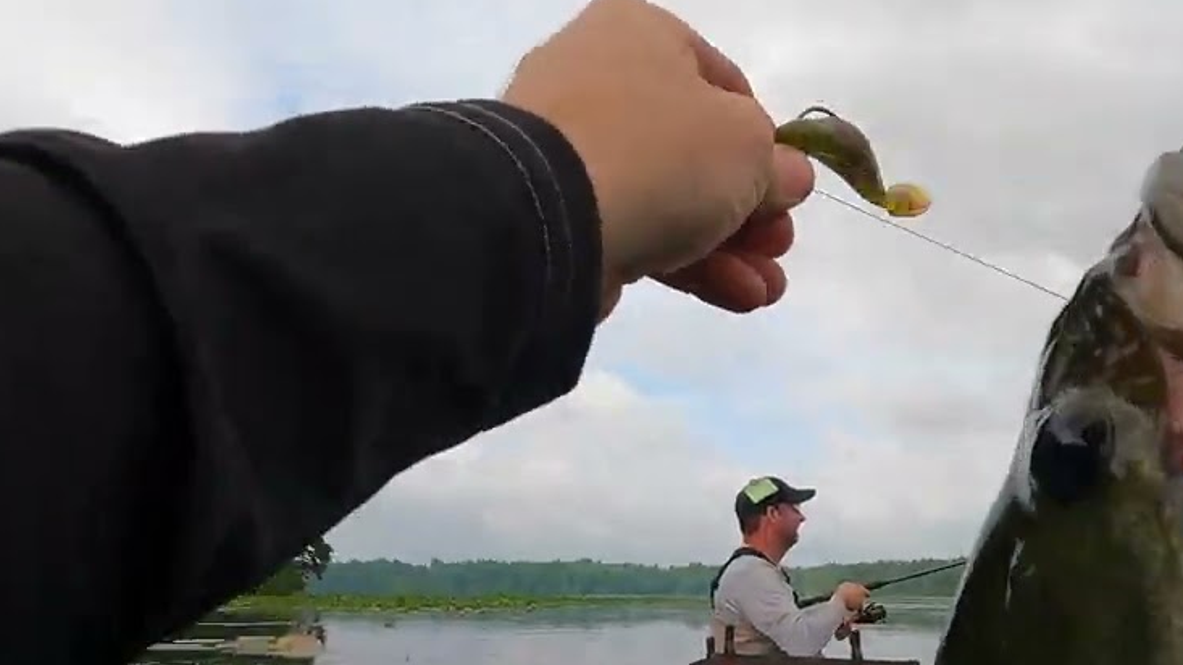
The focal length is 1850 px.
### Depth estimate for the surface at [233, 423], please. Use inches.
17.5

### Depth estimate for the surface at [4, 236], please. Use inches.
16.7

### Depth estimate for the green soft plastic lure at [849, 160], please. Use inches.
30.1

